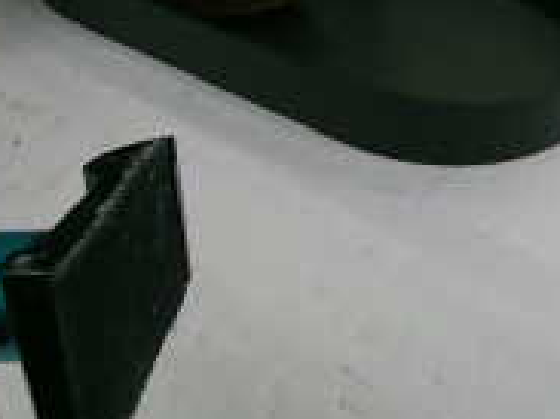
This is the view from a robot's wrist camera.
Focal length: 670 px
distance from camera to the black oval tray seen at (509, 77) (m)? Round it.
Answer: About 0.27 m.
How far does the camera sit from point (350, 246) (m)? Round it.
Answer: About 0.22 m.
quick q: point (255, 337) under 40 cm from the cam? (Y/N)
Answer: Y.
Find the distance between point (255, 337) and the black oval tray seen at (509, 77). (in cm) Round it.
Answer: About 16 cm.
